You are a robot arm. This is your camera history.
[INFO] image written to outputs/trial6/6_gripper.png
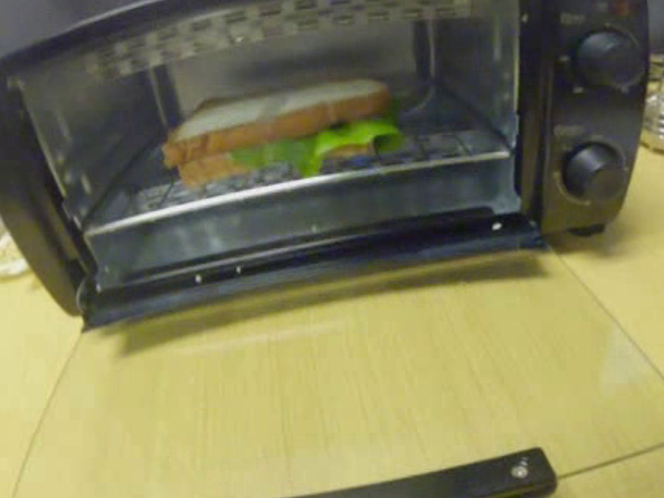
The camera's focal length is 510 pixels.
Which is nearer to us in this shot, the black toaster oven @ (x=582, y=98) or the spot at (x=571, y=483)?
The spot at (x=571, y=483).
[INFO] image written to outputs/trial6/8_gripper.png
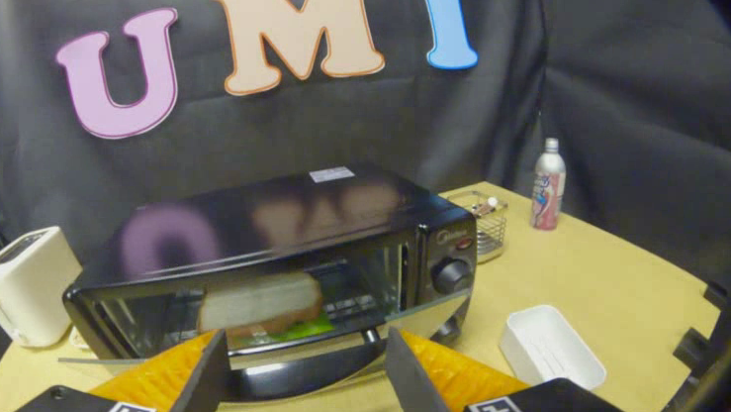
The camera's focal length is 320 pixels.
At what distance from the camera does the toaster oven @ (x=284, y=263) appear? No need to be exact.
21 cm.
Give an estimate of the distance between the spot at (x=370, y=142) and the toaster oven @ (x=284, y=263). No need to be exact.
60 cm.
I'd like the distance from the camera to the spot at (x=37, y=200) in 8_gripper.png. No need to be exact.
49 cm.
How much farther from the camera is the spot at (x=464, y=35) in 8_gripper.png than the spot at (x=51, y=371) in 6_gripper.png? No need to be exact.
44 cm.
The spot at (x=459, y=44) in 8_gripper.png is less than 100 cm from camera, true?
Yes.
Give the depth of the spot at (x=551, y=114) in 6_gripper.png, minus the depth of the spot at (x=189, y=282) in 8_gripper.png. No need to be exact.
4 cm.
